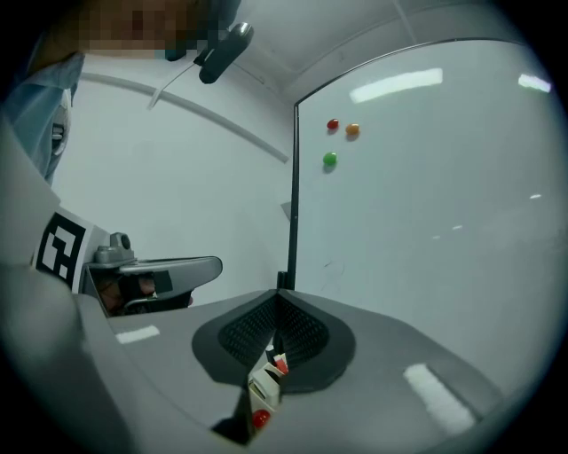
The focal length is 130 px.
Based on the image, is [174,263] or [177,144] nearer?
[174,263]

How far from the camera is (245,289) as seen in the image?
814 mm

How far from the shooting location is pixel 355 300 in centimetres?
16.6

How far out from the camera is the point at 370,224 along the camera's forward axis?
176 mm

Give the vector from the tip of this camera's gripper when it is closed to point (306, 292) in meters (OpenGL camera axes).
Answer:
(0.048, -0.068, -0.119)

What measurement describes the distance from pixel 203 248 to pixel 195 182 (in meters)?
0.407

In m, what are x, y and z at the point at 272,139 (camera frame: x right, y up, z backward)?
(-0.103, 0.811, -1.143)

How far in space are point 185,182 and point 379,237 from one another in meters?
0.920

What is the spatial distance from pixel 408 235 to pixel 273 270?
37.33 inches

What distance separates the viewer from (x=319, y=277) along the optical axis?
8.48 inches

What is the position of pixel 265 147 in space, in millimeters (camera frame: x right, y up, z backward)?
(-166, 718, -1134)

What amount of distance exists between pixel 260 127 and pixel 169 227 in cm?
110.1

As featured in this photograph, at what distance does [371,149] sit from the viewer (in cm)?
19.0

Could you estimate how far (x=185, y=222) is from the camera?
0.648 metres

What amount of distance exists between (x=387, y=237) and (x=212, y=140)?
1.124 metres

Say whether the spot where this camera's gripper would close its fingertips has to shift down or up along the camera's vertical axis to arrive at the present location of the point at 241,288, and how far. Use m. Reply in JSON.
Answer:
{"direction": "down", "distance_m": 0.358}

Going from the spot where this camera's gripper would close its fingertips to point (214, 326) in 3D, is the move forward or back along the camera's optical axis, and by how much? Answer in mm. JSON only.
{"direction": "back", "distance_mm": 57}

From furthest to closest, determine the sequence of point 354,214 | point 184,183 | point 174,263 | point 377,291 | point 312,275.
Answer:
point 184,183 > point 312,275 > point 354,214 > point 377,291 > point 174,263

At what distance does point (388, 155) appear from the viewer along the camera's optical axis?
0.552 ft

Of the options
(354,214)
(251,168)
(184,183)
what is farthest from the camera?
(251,168)

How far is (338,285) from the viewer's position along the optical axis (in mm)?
190

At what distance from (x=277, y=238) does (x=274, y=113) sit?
4.409 feet

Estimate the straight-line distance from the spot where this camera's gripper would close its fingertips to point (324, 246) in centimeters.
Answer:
14.0

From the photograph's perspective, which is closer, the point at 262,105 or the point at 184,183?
the point at 184,183

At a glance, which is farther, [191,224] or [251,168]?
[251,168]

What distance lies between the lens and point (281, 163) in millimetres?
1264

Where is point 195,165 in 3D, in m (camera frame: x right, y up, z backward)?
(-0.559, 0.381, -0.722)
